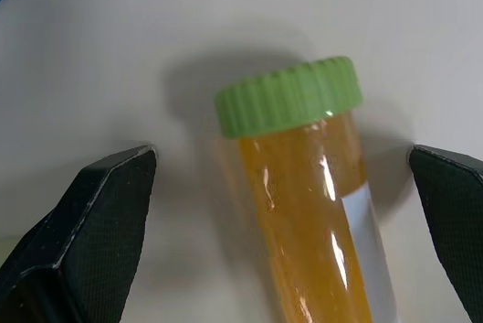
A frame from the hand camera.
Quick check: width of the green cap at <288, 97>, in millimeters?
13mm
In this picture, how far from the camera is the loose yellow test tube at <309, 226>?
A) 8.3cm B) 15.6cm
A
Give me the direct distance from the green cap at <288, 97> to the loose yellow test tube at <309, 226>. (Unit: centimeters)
3.0cm
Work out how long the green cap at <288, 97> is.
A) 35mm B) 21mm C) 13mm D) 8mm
A
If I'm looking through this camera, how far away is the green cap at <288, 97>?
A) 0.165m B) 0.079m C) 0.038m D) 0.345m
B
